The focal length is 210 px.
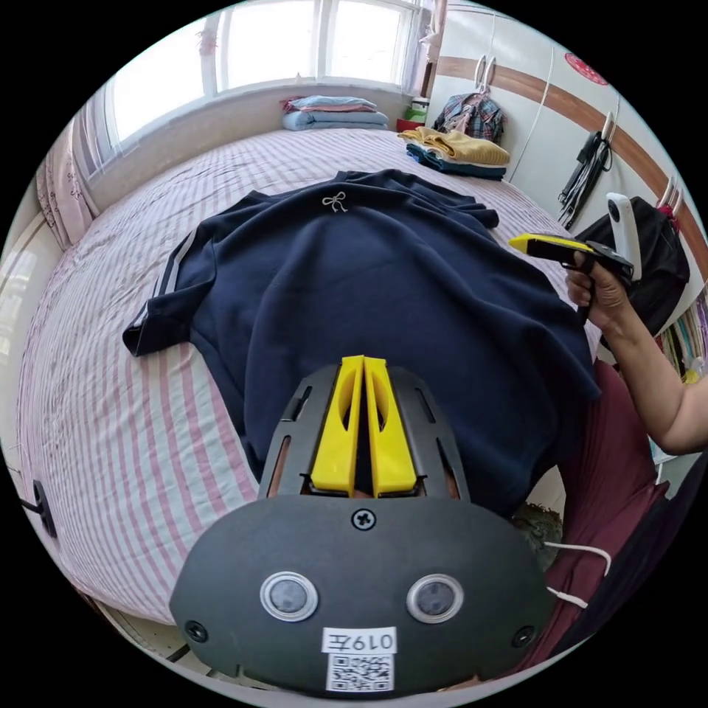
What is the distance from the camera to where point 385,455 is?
70 mm

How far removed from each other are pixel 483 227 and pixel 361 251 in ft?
0.729

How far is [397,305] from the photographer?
0.198 meters

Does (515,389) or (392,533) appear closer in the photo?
(392,533)

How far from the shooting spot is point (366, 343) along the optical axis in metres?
0.181

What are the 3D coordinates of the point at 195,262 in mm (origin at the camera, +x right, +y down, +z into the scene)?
(-229, -136, 219)

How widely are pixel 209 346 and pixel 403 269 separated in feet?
0.716

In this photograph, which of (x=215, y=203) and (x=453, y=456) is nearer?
(x=453, y=456)

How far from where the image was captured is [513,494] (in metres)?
0.124

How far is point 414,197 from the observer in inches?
10.84

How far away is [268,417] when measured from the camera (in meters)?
0.139

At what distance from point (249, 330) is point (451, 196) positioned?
0.466 m

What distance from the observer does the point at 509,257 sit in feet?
0.723

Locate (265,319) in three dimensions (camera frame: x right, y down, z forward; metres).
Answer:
(-0.081, -0.035, 0.169)

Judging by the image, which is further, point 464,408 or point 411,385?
point 464,408

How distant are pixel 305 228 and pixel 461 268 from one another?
8.23 inches

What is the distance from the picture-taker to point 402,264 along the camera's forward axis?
0.723ft

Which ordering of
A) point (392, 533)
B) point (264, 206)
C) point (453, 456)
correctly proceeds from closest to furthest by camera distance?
point (392, 533), point (453, 456), point (264, 206)

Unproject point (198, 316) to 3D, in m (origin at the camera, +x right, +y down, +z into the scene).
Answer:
(-0.169, -0.047, 0.180)

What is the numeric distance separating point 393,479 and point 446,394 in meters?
0.121

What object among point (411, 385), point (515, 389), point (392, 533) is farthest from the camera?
point (515, 389)

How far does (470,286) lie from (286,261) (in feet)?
0.701

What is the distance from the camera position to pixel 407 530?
43 mm
